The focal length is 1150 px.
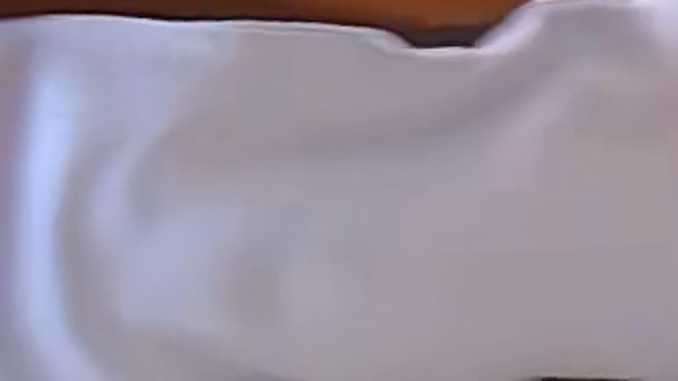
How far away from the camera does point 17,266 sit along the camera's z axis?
0.20 metres

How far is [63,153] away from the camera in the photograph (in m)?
0.21

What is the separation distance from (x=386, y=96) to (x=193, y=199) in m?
0.04

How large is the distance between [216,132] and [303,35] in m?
0.02

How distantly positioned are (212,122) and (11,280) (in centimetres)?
4.3

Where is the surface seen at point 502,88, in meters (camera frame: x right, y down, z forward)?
(0.027, -0.017, 0.188)

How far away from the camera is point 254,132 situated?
20.1cm

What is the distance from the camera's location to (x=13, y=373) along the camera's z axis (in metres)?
0.20

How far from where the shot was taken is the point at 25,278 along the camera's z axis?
201mm

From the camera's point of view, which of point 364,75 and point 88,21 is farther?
point 88,21

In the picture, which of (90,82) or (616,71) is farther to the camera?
(90,82)

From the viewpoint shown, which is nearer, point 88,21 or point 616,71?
point 616,71

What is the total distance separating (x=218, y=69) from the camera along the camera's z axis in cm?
20.5

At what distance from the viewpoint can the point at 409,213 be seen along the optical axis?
19.1 cm

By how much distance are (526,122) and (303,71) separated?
0.130 feet

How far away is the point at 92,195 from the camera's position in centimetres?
20.4

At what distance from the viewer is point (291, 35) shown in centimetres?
20.1

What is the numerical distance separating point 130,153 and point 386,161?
46mm

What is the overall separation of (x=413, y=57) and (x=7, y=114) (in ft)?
0.24

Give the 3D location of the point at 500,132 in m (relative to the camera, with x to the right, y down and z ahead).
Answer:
(0.027, -0.010, 0.190)

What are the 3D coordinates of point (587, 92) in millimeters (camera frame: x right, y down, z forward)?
(41, -16, 187)
